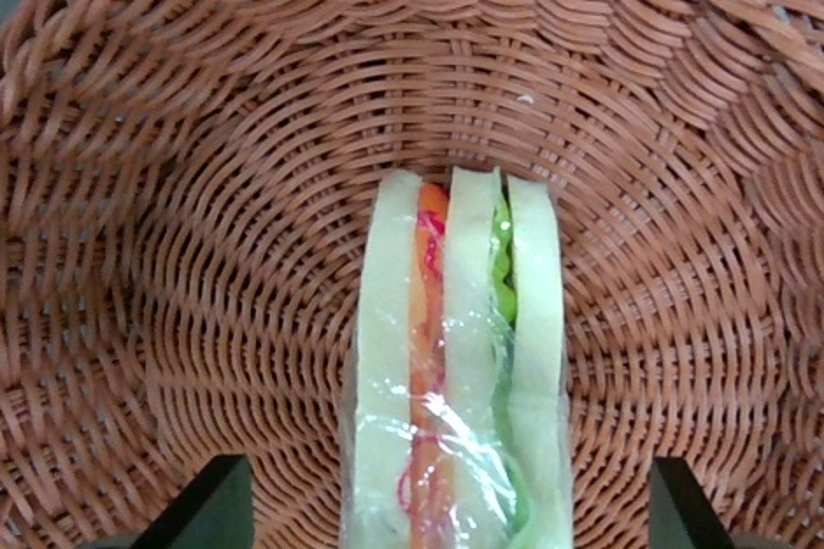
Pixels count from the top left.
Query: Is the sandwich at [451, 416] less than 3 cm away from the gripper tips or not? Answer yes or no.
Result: Yes.
